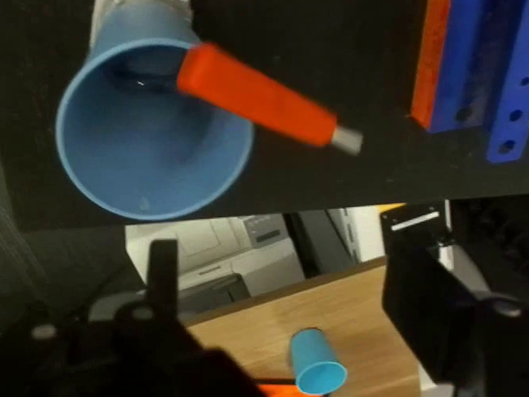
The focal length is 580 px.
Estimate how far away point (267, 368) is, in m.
1.03
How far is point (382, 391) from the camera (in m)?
1.11
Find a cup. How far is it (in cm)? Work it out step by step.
Location: (319, 372)
Endpoints: (294, 334), (330, 392)
Span in pixels = √((330 - 294)² + (392 - 334)²) = 68 px
True span ≈ 10.9 cm
Distance from the camera = focal length × true span / span in pixels = 580 × 10.9 / 68 = 93.0 cm
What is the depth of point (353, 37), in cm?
38.9
